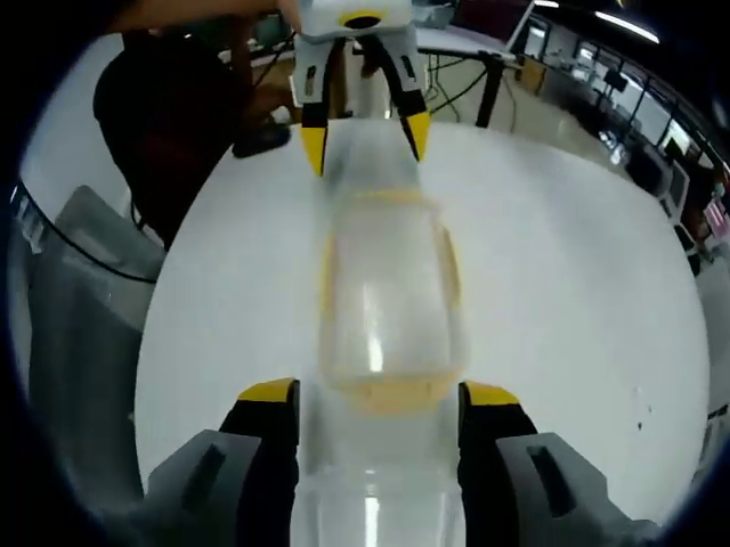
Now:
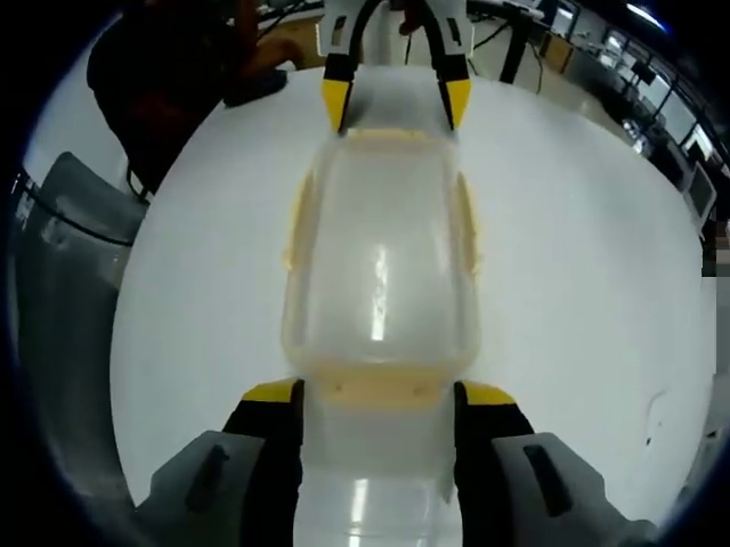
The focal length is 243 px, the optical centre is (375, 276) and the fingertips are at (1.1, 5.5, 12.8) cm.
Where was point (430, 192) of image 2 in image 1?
[421, 240]
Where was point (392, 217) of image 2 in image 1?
[392, 260]
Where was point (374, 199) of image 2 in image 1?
[377, 247]
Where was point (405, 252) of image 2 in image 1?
[404, 286]
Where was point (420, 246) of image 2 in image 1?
[415, 282]
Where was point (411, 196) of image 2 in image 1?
[406, 244]
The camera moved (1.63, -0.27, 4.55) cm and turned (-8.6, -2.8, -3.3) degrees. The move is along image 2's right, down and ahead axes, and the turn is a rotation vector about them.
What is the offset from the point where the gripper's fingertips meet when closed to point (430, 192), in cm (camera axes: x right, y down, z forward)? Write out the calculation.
Same point in image 1: (421, 240)
Lens distortion: too large to triangulate
Depth by eye ≈ 16.1 cm
Right of the camera ≈ 3.9 cm
Down from the camera ≈ -6.0 cm
Offset = (right, down, depth) - fingertips = (3.9, -6.0, 16.1) - (1.1, 5.5, 12.8) = (2.8, -11.5, 3.3) cm
Between the fingers? no
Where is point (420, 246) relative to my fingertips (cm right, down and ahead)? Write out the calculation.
Same point in image 1: (415, 282)
Lens distortion: small
Corrected for the turn = (415, 282) rotated by (8.6, 2.8, 3.3) degrees = (428, 248)
Shift in x = 428 - 420 = 8 px, too small to triangulate
Depth by eye ≈ 14.6 cm
Right of the camera = (x - centre x) · depth / focal length = (420 - 375) · 14.6 / 243 = 2.7 cm
Down from the camera = (y - centre y) · depth / focal length = (246 - 276) · 14.6 / 243 = -1.8 cm
Offset = (right, down, depth) - fingertips = (2.7, -1.8, 14.6) - (1.1, 5.5, 12.8) = (1.6, -7.3, 1.8) cm
Between the fingers? no
